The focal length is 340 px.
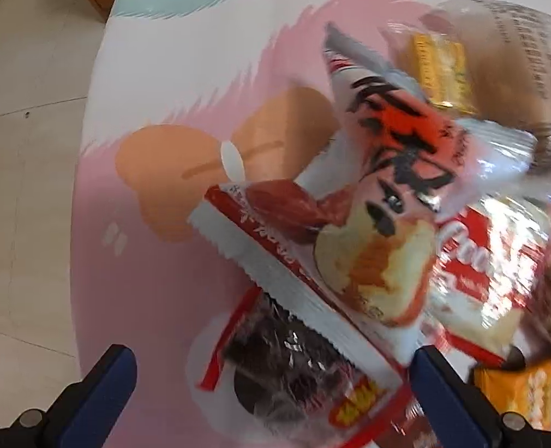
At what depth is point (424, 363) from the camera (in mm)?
93

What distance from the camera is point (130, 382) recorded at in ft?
0.31

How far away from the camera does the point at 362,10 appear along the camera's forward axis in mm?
147

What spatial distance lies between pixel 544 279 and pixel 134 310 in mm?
191

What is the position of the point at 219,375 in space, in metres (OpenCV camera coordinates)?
(-0.024, 0.065, 0.133)

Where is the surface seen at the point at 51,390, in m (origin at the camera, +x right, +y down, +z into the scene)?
(-0.713, 0.509, 0.788)

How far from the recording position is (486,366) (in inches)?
4.84

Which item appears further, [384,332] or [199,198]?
[199,198]

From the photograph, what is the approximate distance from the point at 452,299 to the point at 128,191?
0.15 m

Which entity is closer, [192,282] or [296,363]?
[296,363]

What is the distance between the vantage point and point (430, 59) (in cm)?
12.6

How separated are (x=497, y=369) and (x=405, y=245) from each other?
0.11 metres

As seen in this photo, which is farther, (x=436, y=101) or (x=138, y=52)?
(x=138, y=52)

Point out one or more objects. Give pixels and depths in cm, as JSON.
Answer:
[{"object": "dark chocolate wrapper", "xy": [287, 376], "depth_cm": 11.2}]

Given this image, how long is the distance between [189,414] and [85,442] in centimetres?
7.6

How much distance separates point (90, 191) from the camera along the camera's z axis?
145 millimetres

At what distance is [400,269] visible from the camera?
0.08 m

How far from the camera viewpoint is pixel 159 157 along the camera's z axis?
5.68 inches
